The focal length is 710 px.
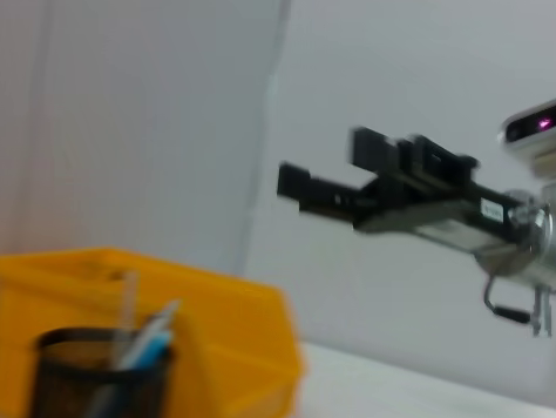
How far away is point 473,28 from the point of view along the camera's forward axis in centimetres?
84.4

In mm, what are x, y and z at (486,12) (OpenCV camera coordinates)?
(241, -228, 839)

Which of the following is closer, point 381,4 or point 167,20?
point 167,20

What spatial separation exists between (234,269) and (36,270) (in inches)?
17.21

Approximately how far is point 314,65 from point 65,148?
39.8 cm

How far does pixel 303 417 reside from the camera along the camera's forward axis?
0.648m

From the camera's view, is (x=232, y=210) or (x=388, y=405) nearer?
(x=388, y=405)

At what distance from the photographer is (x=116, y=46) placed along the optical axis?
0.650 metres

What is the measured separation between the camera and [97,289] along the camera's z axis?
0.499m

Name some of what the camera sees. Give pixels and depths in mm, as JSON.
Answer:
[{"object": "yellow trash can", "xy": [201, 376], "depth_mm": 463}]

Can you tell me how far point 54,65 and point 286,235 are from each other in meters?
0.420

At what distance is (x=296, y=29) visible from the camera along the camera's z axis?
922 mm

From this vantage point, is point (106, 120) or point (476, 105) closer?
point (106, 120)

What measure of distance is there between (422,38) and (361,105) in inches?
4.17

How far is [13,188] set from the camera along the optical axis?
570mm

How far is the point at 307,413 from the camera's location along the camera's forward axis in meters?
0.661

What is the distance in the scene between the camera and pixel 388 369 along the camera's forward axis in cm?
85.0

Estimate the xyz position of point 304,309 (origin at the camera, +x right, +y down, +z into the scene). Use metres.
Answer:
(0.034, 0.130, 0.920)
